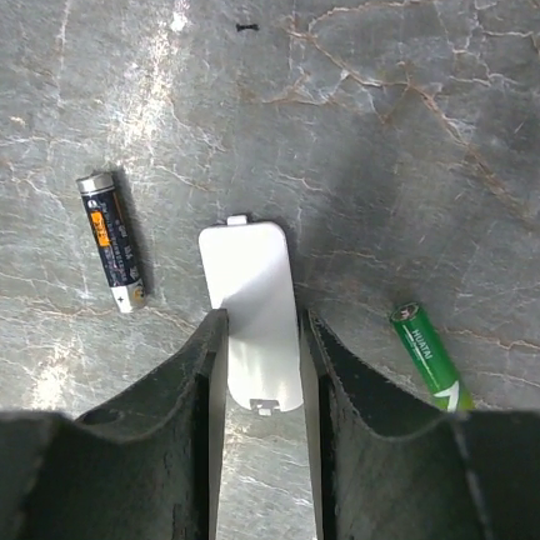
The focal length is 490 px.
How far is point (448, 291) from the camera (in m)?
0.145
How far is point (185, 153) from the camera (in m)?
0.140
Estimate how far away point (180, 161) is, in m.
0.141
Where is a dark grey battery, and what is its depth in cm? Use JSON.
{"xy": [99, 190], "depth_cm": 13.8}
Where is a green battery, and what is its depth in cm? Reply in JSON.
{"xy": [410, 320], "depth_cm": 14.0}
